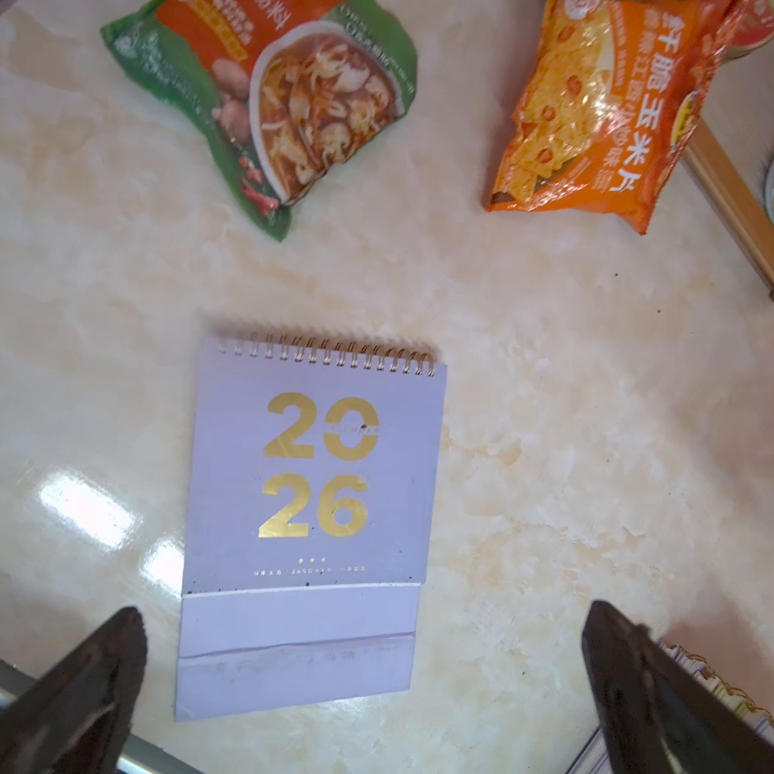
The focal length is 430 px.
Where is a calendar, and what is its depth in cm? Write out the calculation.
Position in the image: (320, 417)
Endpoints: (298, 703), (324, 339)
Apparent size = √((324 − 298)² + (703 − 339)²) = 365 px
True size ≈ 22.0 cm
Depth = focal length × true size ÷ apparent size = 430 × 22.0 ÷ 365 = 25.9 cm
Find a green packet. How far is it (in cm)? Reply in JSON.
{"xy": [290, 79], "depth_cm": 23.0}
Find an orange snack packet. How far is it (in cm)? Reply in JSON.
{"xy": [608, 111], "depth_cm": 25.3}
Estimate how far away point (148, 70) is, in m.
0.21
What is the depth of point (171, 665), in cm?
25.4
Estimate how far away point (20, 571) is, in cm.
23.1
